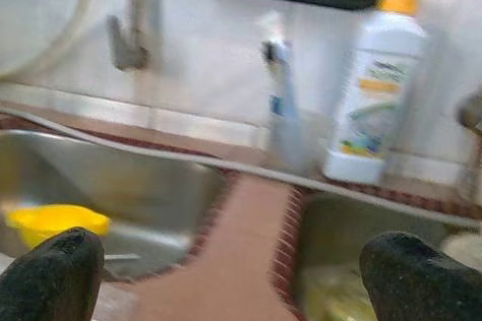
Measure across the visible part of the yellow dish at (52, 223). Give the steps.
True size ≈ 11.9 cm
Edge pixels: (17, 230), (102, 214)
Apparent size = √((102 - 17)² + (230 - 214)²) = 86 px
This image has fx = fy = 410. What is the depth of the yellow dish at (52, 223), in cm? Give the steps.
Distance = focal length × true size / apparent size = 410 × 11.9 / 86 = 56.7 cm
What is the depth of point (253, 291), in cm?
31.6
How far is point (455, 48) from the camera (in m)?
0.51
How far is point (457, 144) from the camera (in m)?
0.56
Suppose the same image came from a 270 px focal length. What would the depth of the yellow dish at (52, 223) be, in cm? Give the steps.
Distance = focal length × true size / apparent size = 270 × 11.9 / 86 = 37.4 cm
